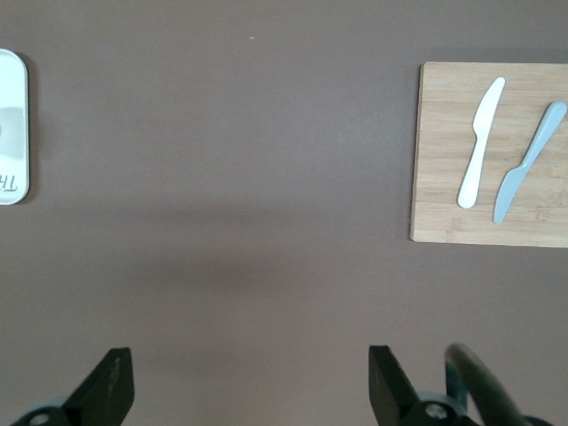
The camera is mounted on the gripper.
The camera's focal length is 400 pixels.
Input: What's the distance to the spot at 145,168 from the camera position? Measure in metres.
Output: 0.565 meters
Input: Tell me the distance from the viewpoint to the spot at 484,338. Measure in metres.
Output: 0.570 meters
Input: What's the distance from my viewpoint to the spot at 216,246? Measure in metres.
Output: 0.573 meters
Input: How far is the spot at 216,246 from the spot at 542,337? Measure in metres.
Output: 0.476 meters
Input: does the spot at 542,337 sit further than 0.3 meters away from the lens
Output: yep
Input: Estimate how far the spot at 145,168 lies from the spot at 344,406 in the physical scene. Measure in metres.
Output: 0.452 meters
Input: What is the depth value of the spot at 497,204? Measure in metres.
Output: 0.536 meters
